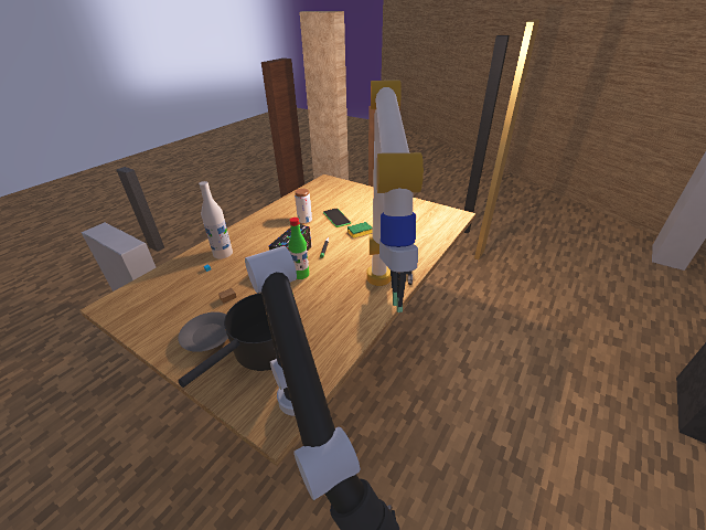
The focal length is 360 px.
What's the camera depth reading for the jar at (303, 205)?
Somewhere near 1.58 meters.
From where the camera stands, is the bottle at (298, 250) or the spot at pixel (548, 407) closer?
It's the bottle at (298, 250).
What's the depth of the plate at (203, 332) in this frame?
1.11 meters from the camera.
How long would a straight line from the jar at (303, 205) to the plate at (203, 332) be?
approx 0.70 meters
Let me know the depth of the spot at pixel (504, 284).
I'd say 2.57 meters.
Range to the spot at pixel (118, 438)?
The spot at pixel (118, 438) sits about 1.72 meters away.
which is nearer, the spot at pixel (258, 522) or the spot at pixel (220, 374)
The spot at pixel (220, 374) is closer.
